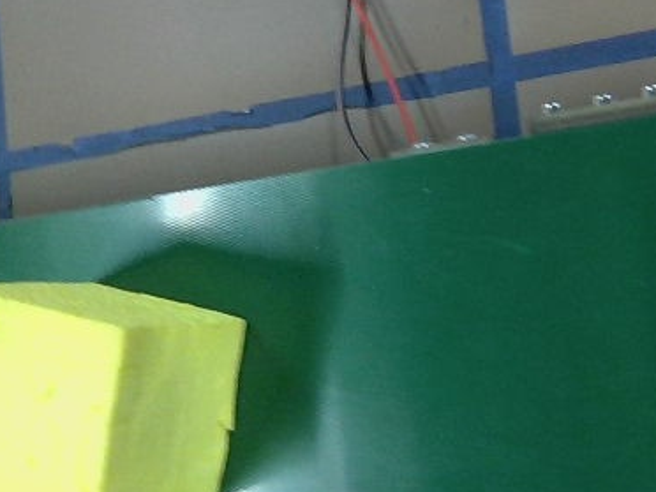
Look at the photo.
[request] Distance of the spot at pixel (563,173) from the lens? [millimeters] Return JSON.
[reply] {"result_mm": 229}
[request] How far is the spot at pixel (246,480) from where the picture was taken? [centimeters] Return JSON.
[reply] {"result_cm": 26.4}
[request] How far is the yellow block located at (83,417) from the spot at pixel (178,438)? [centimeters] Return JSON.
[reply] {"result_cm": 3.4}
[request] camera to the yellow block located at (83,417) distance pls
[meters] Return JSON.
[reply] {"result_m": 0.218}
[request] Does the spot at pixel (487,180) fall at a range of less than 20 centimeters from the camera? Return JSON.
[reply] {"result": false}
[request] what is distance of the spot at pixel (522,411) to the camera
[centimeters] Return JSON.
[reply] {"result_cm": 23.1}
